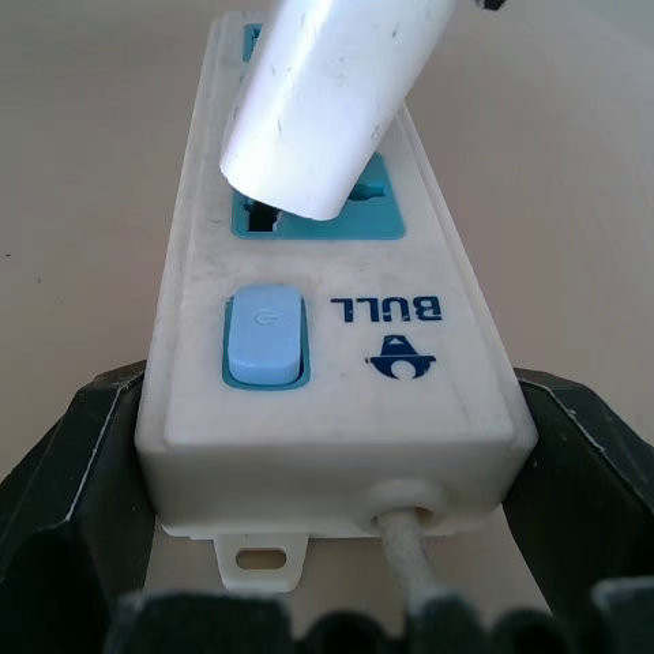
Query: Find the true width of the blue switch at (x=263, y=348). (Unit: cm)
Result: 1.0
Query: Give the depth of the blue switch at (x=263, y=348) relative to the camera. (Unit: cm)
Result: 7.5
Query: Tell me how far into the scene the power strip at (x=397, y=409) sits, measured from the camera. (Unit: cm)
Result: 7.3
